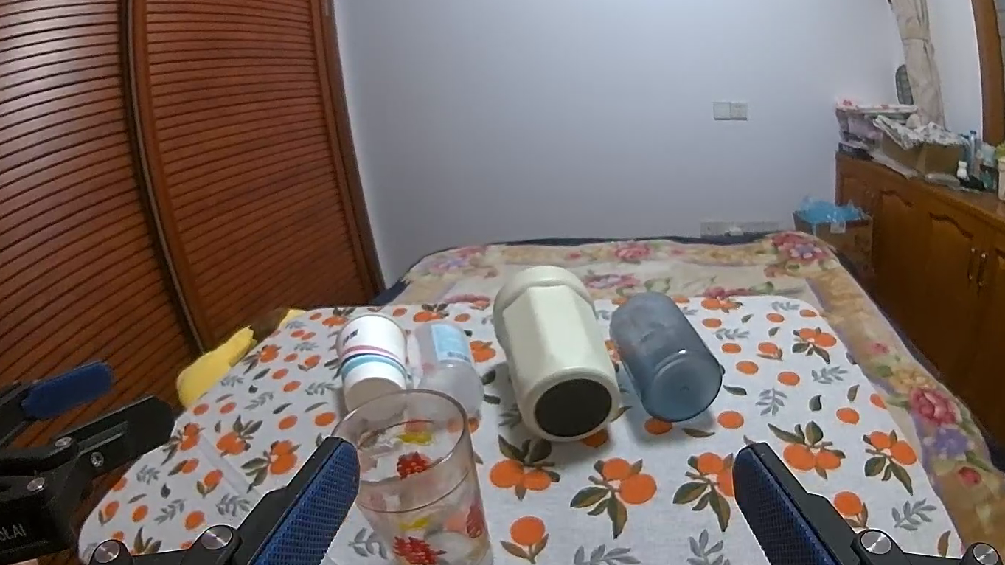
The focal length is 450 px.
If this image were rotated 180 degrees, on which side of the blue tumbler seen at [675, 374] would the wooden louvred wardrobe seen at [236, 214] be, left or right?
right

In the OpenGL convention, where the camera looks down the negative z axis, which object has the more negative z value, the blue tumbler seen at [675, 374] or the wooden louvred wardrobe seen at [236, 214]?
the wooden louvred wardrobe

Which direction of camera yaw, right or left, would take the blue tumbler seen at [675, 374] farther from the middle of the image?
left

